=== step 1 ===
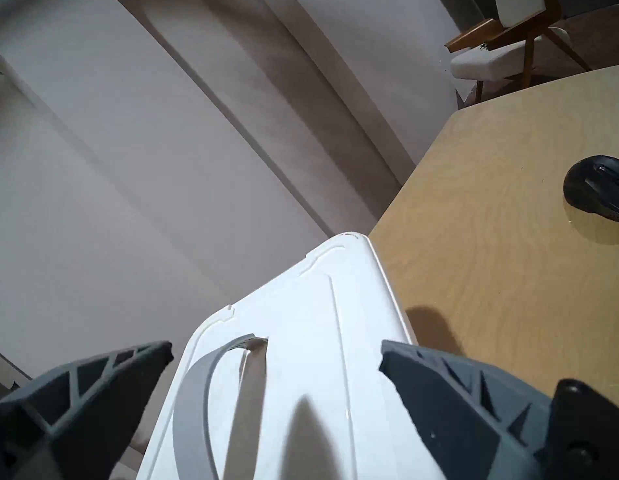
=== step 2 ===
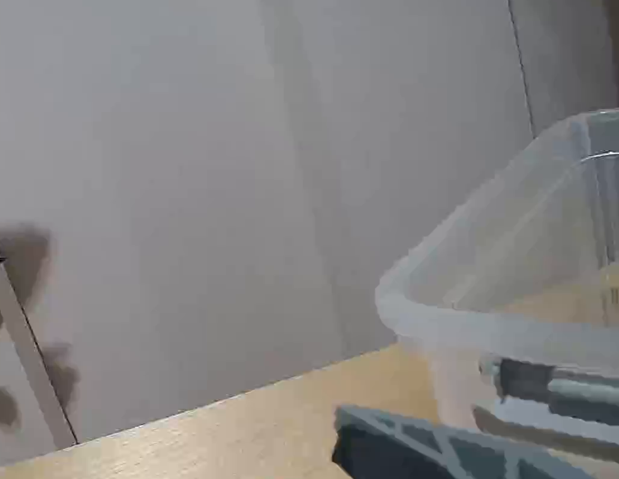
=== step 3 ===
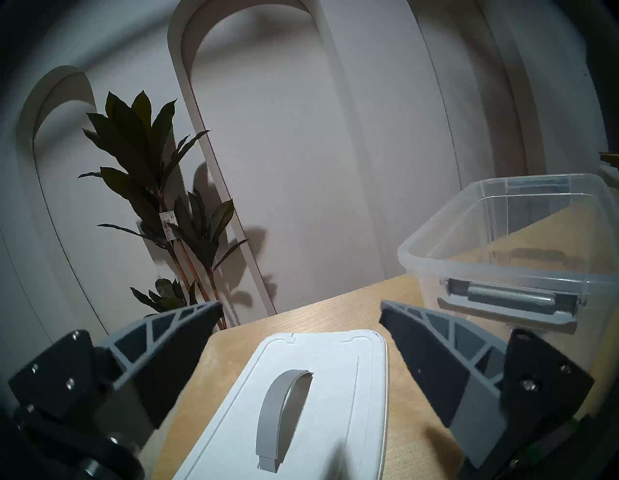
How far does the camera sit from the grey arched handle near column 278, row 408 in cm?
22.6cm
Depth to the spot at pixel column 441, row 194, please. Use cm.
128.3cm
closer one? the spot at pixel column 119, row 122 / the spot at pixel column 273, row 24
the spot at pixel column 119, row 122
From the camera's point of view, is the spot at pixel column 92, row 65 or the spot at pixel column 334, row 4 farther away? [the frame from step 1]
the spot at pixel column 334, row 4
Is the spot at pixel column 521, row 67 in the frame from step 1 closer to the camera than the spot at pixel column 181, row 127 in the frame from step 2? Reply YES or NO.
NO
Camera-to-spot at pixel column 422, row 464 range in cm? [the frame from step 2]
9.1cm
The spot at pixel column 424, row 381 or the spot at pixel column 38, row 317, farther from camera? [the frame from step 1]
the spot at pixel column 38, row 317
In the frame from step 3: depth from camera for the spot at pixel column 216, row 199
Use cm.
118.6cm
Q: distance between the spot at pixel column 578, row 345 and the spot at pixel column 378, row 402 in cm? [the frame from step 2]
26.1cm
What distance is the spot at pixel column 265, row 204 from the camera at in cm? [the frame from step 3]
140.9cm
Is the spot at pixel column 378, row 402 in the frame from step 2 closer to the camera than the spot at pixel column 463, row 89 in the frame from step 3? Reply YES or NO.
YES
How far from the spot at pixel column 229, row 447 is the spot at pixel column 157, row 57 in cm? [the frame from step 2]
111.9cm
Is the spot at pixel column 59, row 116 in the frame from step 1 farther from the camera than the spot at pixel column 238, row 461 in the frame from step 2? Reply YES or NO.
YES
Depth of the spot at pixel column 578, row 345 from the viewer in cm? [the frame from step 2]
18.9cm
